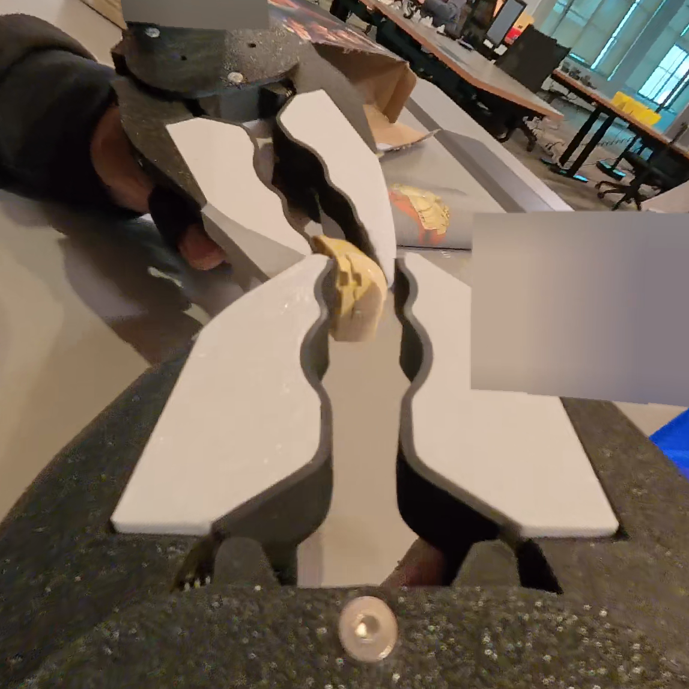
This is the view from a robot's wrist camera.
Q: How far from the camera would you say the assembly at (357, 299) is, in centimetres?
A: About 14.6 cm.
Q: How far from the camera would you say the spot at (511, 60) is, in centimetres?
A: About 294.5 cm.
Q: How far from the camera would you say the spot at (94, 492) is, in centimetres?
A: About 7.1 cm.
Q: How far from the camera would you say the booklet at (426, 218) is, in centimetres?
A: About 37.2 cm.
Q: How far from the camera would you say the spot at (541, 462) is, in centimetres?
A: About 7.3 cm.
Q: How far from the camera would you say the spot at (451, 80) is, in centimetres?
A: About 245.5 cm.
